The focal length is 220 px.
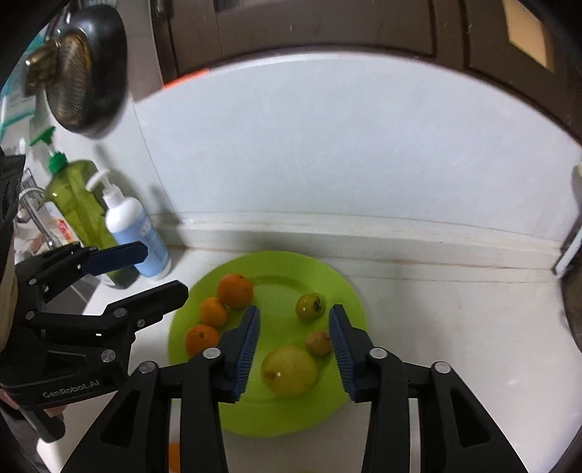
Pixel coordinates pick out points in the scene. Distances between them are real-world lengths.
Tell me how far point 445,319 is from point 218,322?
264 mm

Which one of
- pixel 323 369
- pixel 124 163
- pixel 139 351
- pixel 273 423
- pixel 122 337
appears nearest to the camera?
pixel 122 337

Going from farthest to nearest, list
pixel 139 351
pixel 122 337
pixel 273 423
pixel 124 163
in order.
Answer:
pixel 124 163 → pixel 139 351 → pixel 273 423 → pixel 122 337

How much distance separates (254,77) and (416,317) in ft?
1.016

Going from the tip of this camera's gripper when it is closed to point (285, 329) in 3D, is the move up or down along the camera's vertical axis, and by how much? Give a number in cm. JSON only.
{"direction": "down", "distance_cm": 4.9}

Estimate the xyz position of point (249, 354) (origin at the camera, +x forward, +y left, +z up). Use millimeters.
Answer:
(88, 19, -45)

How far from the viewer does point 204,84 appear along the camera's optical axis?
0.173 metres

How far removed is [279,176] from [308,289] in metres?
0.135

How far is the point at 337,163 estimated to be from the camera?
222 millimetres

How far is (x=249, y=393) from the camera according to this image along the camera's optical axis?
185mm

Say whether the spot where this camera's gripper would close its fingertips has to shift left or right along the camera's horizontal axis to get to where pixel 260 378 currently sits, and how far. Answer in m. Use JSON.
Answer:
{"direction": "left", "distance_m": 0.035}

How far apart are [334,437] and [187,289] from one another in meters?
0.182

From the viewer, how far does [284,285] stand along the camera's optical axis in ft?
0.891

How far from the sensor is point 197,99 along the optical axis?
0.607 feet

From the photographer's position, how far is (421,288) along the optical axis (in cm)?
25.3

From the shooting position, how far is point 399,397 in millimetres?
52

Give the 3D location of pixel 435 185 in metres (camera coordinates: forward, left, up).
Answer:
(0.211, -0.160, 0.074)

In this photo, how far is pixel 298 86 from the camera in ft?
0.553

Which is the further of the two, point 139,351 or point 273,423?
point 139,351

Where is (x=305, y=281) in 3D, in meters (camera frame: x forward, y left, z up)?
(0.266, -0.014, -0.038)

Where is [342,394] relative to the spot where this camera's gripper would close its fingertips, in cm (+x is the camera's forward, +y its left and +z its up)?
(3.6, -4.2, -9.1)

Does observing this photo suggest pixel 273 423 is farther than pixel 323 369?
No

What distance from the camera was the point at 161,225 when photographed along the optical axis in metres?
0.332

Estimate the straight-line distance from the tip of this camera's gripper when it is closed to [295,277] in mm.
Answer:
143

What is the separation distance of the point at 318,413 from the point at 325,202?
22.5 cm

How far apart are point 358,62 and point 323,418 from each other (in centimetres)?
31.1

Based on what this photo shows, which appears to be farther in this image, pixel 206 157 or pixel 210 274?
pixel 210 274
